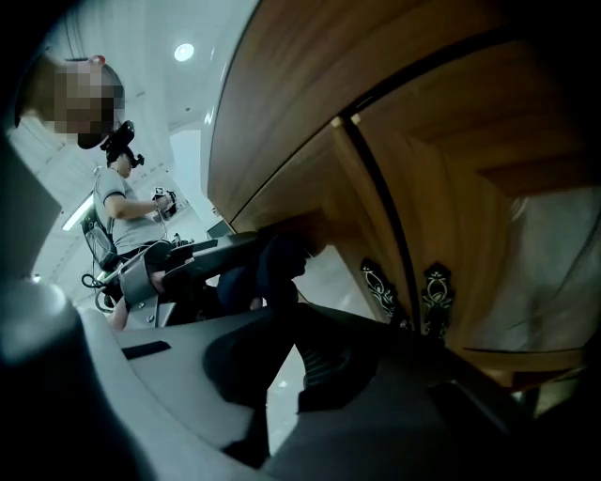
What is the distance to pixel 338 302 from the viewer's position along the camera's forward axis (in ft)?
0.61

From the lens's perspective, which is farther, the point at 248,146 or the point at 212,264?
the point at 212,264

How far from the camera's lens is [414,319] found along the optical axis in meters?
0.10

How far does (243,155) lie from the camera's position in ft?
0.33

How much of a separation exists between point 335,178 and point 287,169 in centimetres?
3.2

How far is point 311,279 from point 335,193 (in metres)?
0.14

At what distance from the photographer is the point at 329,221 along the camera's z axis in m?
0.09

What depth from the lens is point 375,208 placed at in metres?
0.07

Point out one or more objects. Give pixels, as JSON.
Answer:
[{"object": "cloth", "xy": [274, 268]}]

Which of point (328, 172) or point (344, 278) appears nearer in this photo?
point (328, 172)

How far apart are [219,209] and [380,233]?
0.865ft

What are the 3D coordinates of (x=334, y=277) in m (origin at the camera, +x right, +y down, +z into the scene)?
(0.040, 0.043, 0.144)

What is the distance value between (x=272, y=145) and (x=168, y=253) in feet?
0.46

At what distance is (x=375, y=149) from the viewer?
47 mm

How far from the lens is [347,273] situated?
0.402 ft

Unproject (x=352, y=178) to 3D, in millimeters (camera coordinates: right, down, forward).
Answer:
(26, -28, 62)

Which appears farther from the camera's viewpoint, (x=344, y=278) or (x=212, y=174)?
(x=212, y=174)

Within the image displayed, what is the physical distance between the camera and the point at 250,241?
5.25 inches
